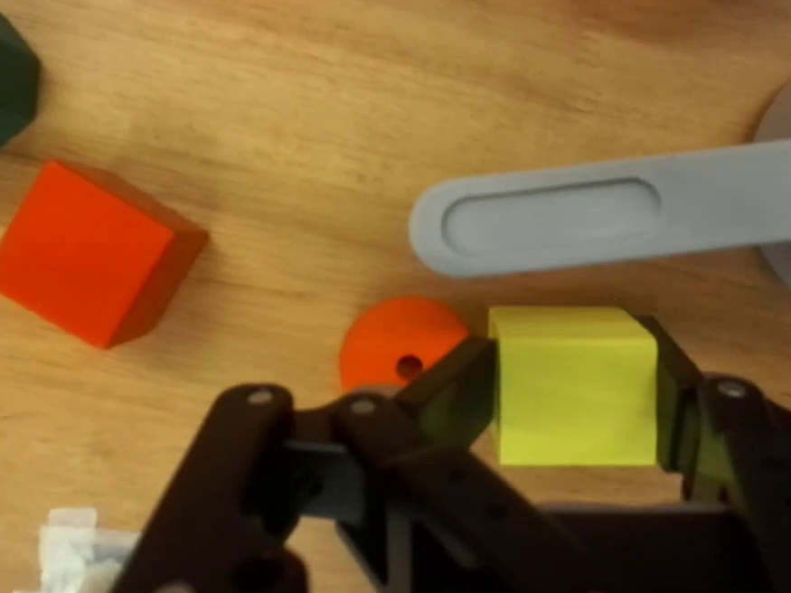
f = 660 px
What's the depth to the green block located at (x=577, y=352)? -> 14.7 cm
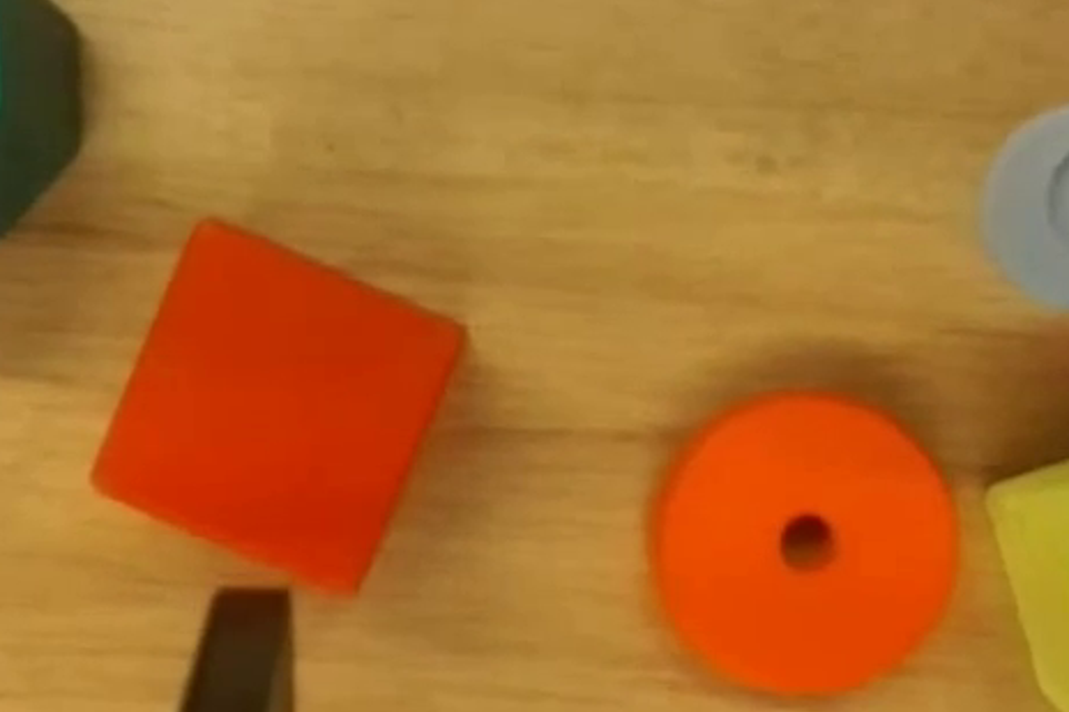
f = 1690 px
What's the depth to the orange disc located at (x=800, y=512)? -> 20.1 cm
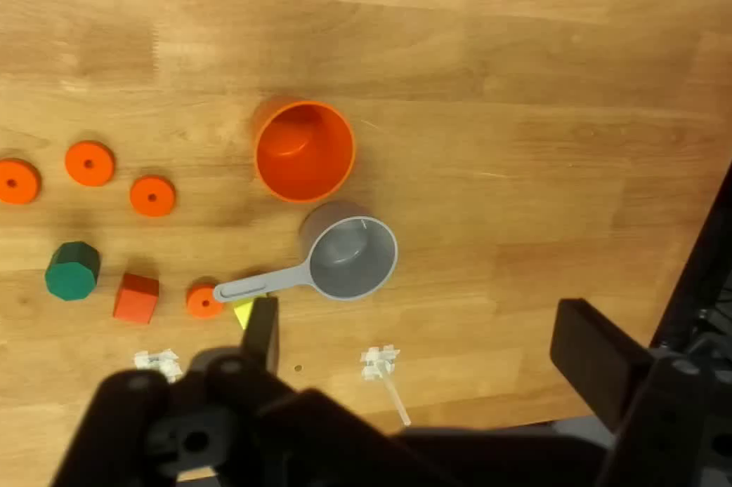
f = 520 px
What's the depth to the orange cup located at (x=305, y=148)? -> 46.1 cm
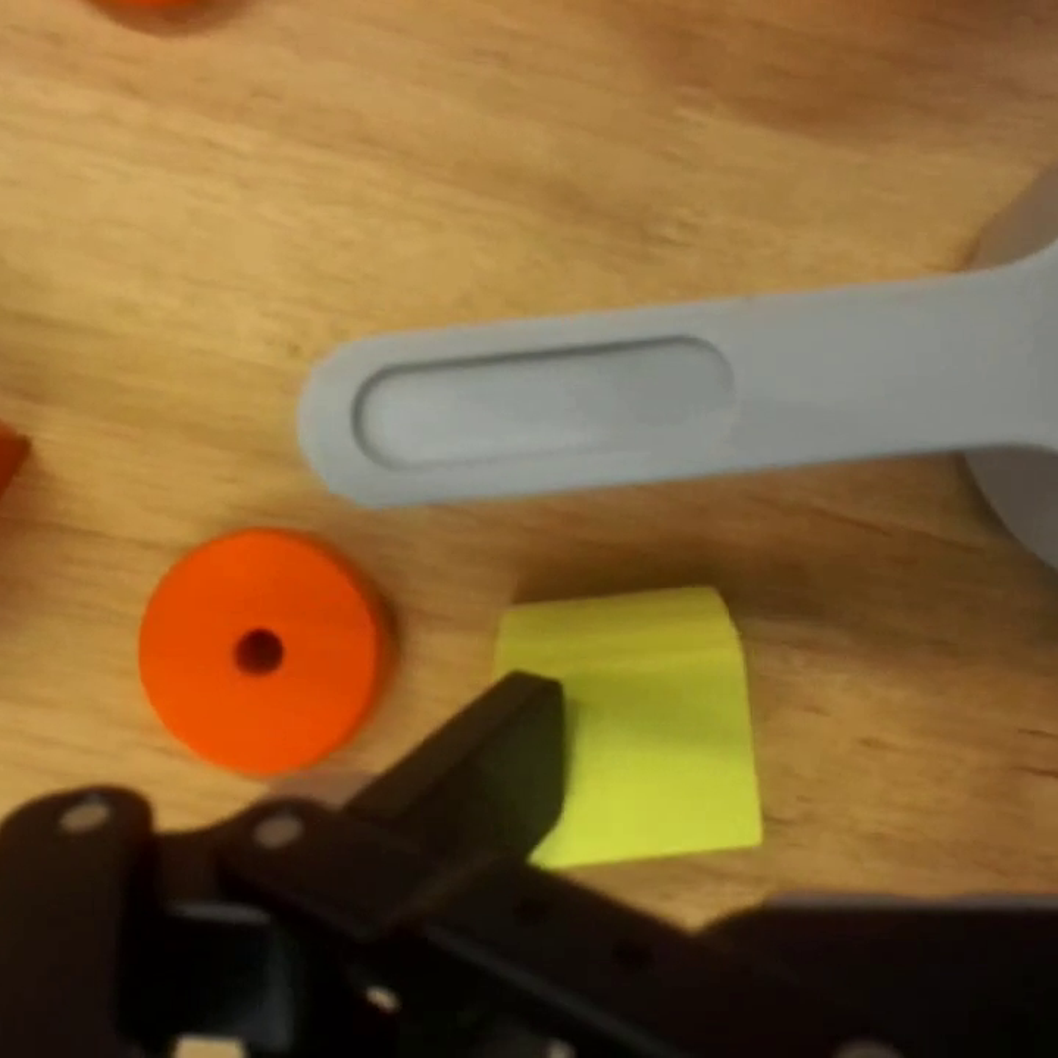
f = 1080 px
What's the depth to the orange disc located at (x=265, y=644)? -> 16.5 cm
